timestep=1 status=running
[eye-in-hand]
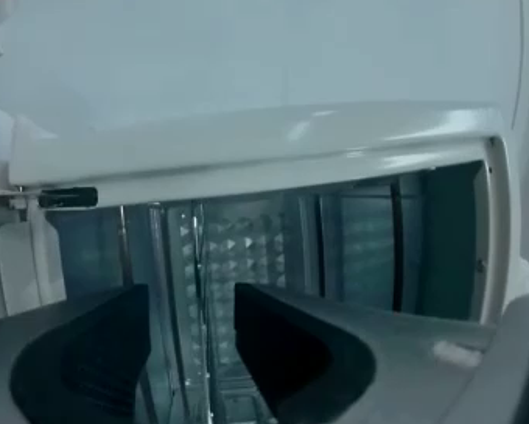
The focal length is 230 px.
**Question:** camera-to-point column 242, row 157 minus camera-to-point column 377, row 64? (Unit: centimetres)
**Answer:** Something like -43.9 cm.

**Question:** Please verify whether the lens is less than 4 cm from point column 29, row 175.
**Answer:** no

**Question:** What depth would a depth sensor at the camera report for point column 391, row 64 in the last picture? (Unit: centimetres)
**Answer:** That's 52.0 cm.

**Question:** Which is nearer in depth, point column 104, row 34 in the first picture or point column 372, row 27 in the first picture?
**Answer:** Point column 104, row 34 in the first picture is the nearer one.

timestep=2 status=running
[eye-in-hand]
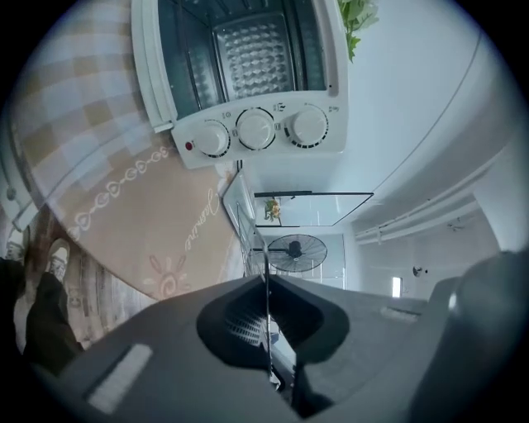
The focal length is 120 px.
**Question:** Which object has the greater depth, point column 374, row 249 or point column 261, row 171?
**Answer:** The farther one is point column 374, row 249.

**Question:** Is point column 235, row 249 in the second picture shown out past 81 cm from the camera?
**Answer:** no

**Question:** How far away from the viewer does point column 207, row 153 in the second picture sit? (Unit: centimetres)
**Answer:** It's roughly 14.9 cm from the lens.

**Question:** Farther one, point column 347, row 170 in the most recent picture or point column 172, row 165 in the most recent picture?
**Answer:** I think point column 347, row 170 in the most recent picture.

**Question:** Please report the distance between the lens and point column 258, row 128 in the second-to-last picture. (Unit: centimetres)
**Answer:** Close to 7.2 cm.

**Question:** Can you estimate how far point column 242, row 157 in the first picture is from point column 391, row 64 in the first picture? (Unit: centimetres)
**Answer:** Around 65.3 cm, point to point.

